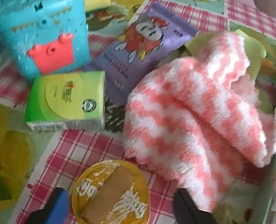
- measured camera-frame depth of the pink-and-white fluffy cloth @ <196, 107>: 0.138 metres
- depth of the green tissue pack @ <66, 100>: 0.152 metres
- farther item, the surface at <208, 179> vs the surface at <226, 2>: the surface at <226, 2>
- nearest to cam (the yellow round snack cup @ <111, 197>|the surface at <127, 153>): the yellow round snack cup @ <111, 197>
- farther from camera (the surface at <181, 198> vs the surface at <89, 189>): the surface at <89, 189>
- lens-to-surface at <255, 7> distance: 0.400 metres
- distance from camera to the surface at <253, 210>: 0.126 metres
